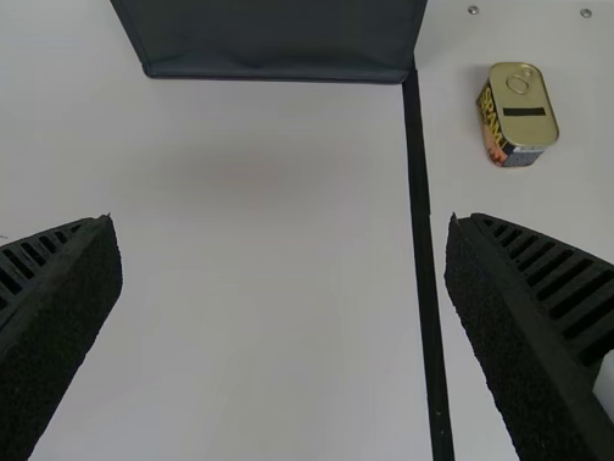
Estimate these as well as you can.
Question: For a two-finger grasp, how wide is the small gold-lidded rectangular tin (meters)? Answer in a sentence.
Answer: For the small gold-lidded rectangular tin, the width is 0.066 m.

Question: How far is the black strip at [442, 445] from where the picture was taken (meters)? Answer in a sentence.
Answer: The camera sees the black strip at [442, 445] at a depth of 0.383 m.

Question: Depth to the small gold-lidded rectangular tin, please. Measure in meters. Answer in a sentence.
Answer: The distance between the lens and the small gold-lidded rectangular tin is 0.468 m.

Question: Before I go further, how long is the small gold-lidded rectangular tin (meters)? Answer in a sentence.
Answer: The maximum extent of the small gold-lidded rectangular tin is roughly 0.106 m.

